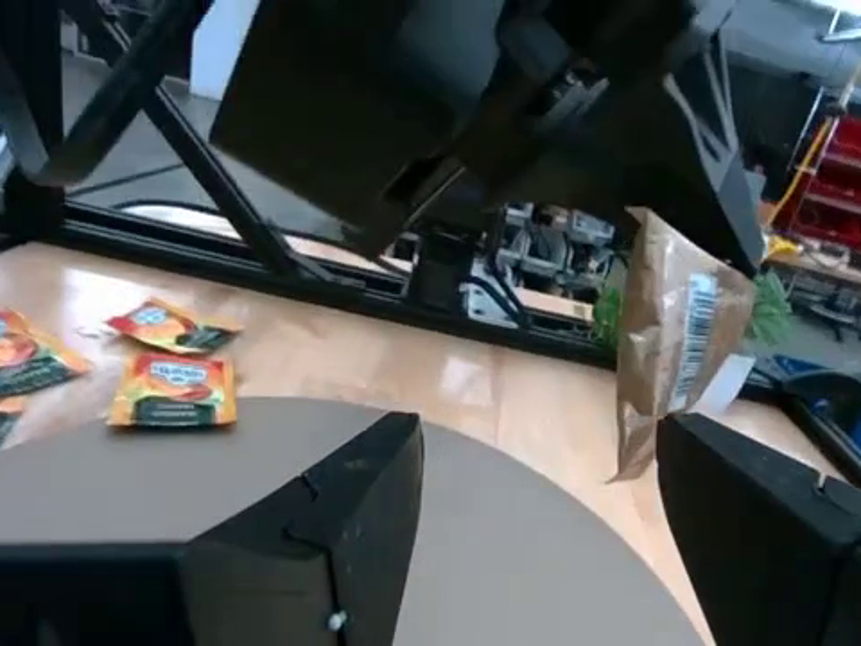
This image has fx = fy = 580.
Report the distance the orange-yellow tea sachet at (176, 388) lies ahead of the fingertips along the gripper's heading. (in centimeters) Leave out the unit.

22.5

Which way, and how far, should the hand shift sideways to be centered on the orange-yellow tea sachet at (176, 388) (centimeters)? Leave out the unit. Count right as positive.

-20.2

